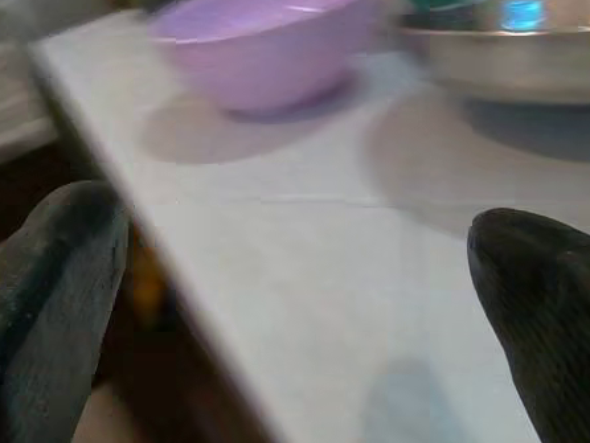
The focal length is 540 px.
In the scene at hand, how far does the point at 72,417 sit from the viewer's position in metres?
0.077

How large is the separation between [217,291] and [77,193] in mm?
128

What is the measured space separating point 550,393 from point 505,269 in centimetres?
2.0

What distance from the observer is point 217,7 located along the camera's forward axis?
0.362 m

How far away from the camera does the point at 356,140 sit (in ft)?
0.912

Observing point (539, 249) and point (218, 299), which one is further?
point (218, 299)

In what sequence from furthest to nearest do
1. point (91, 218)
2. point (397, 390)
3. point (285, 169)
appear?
1. point (285, 169)
2. point (397, 390)
3. point (91, 218)

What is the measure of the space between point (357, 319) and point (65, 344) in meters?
0.125

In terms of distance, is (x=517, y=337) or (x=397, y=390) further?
(x=397, y=390)

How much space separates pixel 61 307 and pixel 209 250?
0.536ft

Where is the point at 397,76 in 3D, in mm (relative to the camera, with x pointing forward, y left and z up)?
(324, -62, 88)

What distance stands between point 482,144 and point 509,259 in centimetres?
16.9

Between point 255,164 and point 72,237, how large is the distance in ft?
0.687

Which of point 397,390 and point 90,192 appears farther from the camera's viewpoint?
point 397,390

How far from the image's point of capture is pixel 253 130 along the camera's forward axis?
12.39 inches

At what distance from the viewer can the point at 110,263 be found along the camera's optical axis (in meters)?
0.090

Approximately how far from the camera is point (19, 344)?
58mm

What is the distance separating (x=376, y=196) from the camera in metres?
0.236

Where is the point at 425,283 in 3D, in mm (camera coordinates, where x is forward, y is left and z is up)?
(190, -45, -21)

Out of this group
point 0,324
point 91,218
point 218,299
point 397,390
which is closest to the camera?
point 0,324

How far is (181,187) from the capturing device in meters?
0.279

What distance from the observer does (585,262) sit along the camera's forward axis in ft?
0.245

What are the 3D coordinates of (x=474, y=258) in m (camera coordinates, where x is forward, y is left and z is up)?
(0.103, -0.033, -0.007)
